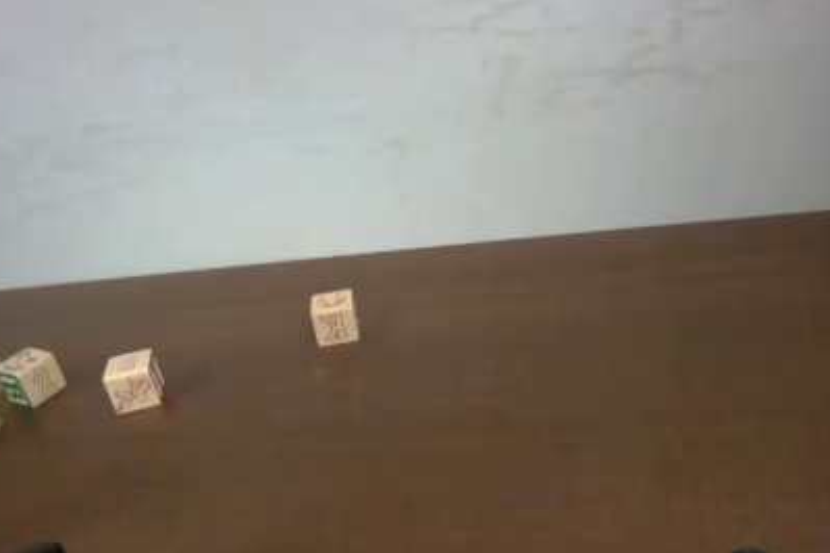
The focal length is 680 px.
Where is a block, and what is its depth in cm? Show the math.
Location: (32, 377)
Endpoints: (5, 394), (55, 361)
Apparent size = sqrt((55 - 5)^2 + (394 - 361)^2) = 60 px
Real size ≈ 4.2 cm
Distance from the camera = focal length * real size / apparent size = 680 * 4.2 / 60 = 47.6 cm
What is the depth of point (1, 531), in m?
0.374
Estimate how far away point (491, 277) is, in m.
0.557
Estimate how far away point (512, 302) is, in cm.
51.6
